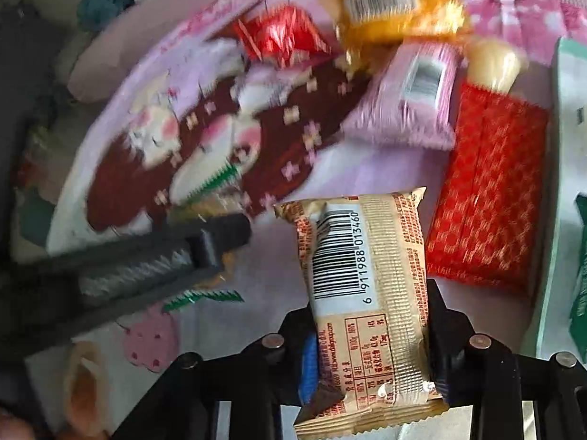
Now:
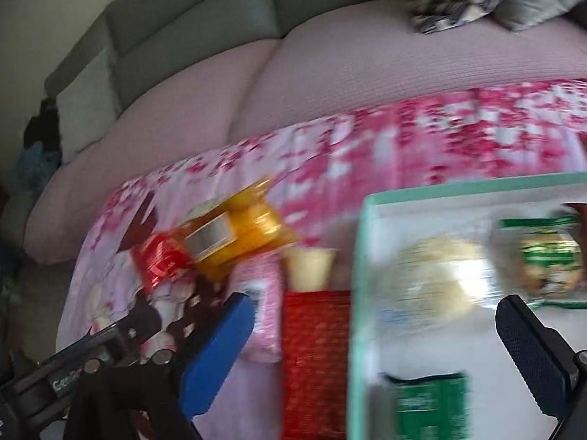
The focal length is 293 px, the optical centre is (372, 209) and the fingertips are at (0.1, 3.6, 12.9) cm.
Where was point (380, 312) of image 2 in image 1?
[573, 139]
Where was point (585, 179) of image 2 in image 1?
out of view
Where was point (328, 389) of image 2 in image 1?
[499, 207]
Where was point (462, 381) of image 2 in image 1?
out of view
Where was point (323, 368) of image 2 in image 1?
[498, 180]
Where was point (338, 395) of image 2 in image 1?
[510, 217]
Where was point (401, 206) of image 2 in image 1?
out of view
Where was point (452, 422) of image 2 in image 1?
out of view
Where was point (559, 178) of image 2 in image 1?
out of view
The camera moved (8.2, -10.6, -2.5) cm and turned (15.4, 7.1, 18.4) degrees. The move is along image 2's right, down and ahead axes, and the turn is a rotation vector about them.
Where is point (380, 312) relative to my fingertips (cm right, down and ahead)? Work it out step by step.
In image 1: (573, 139)
Lens distortion: too large to triangulate
Estimated depth ≈ 17.7 cm
Right of the camera ≈ 0.5 cm
Down from the camera ≈ 6.5 cm
Offset = (right, down, depth) − fingertips = (0.5, 6.5, 17.7) − (0.1, 3.6, 12.9) = (0.4, 2.9, 4.8) cm
Would the fingertips close on that exact spot? no
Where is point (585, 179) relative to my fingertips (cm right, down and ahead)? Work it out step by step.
In image 1: out of view, so can't triangulate
Estimated depth ≈ 20.4 cm
Right of the camera ≈ 18.5 cm
Down from the camera ≈ -2.6 cm
Offset = (right, down, depth) − fingertips = (18.5, -2.6, 20.4) − (0.1, 3.6, 12.9) = (18.4, -6.2, 7.5) cm
Would the fingertips close on that exact spot? no
